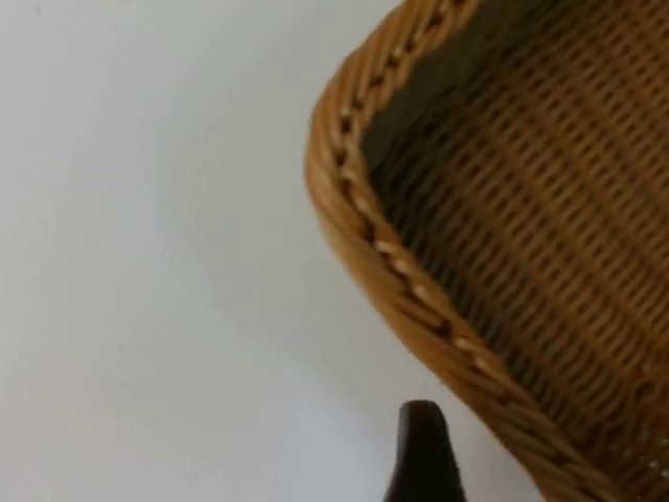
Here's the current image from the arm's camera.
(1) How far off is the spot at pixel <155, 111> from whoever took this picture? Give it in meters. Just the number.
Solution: 0.211
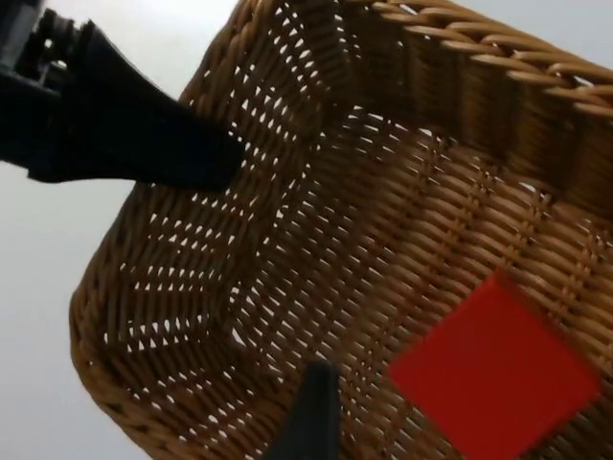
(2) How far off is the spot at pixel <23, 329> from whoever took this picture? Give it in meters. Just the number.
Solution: 0.418
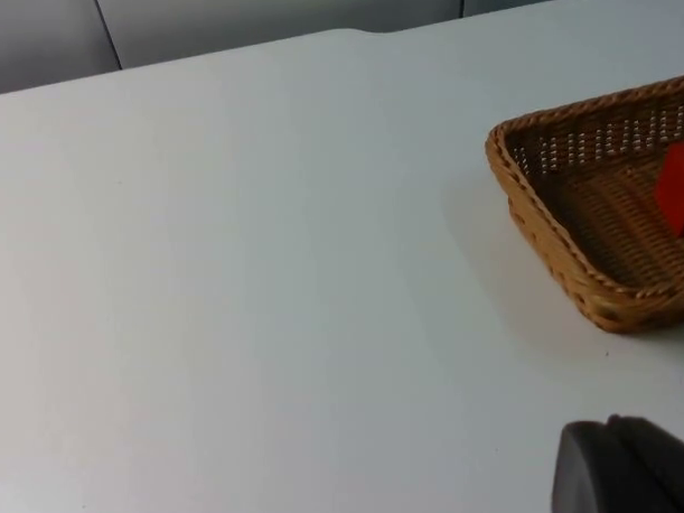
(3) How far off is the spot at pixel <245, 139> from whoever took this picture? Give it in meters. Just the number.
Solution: 0.651
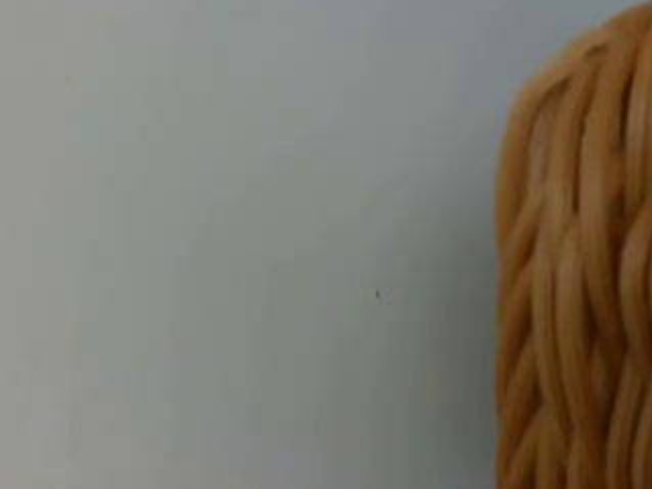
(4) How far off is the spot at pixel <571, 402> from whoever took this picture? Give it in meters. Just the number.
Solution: 0.137
